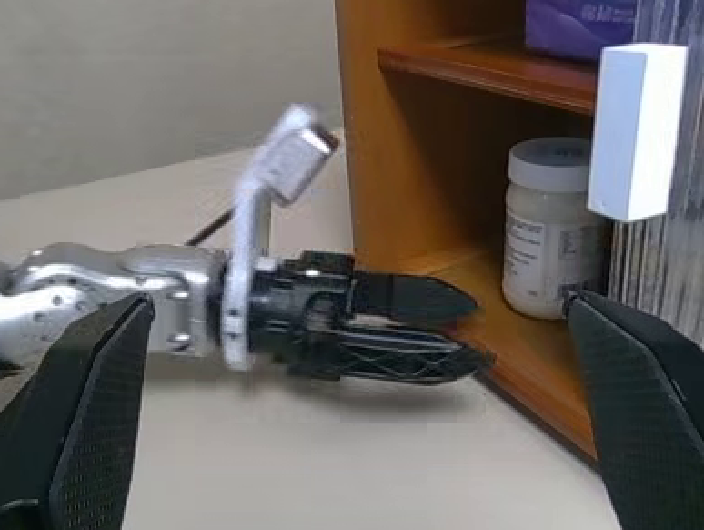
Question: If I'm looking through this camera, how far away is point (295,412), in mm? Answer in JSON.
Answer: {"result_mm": 379}

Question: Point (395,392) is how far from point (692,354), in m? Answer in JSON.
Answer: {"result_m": 0.310}

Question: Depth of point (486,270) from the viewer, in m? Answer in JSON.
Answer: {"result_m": 0.461}

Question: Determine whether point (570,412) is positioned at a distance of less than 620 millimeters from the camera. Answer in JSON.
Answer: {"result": true}

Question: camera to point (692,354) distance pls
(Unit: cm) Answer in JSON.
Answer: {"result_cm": 8.9}

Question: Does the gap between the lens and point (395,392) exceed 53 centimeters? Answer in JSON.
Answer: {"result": false}

